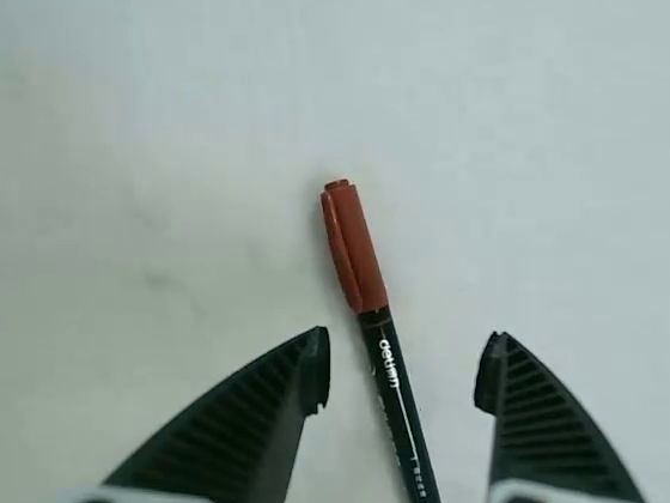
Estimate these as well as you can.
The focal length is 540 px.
Estimate the real-world distance between point column 391, row 217 and point column 274, row 323. Round it. Tell me briefly. -> Just about 0.06 metres.
Work out how far point column 617, row 412 is from the camera's viewpoint. Round it. Tell me briefly. -> The camera is 0.19 metres from point column 617, row 412.
From where this photo was taken, how far away is point column 297, row 28? Round it. Tell me briefly. -> I'd say 0.19 metres.
does point column 323, row 284 exceed 0.09 metres in distance from the camera
(Y/N) -> Y
Report the depth value at point column 274, row 323. Round it. Tell me briefly. -> I'd say 0.19 metres.
For this image, determine the depth of point column 391, row 217. Round it. Tell me briefly. -> I'd say 0.19 metres.
